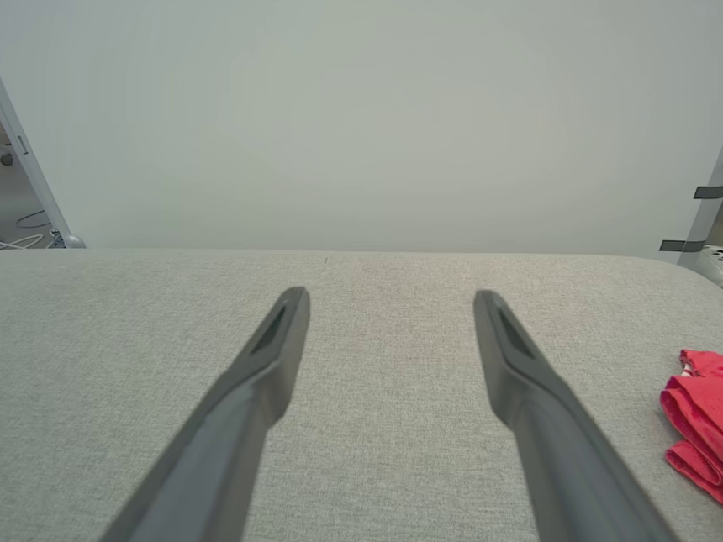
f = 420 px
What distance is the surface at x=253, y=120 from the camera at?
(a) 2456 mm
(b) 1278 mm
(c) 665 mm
(c)

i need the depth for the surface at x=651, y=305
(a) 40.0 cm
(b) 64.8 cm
(a)

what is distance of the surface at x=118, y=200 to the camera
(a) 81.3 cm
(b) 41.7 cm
(a)

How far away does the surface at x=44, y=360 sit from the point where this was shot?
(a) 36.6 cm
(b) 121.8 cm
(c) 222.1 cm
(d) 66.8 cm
(a)

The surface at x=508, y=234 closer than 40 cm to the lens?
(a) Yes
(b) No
(b)

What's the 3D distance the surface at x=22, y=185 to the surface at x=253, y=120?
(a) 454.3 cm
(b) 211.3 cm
(b)

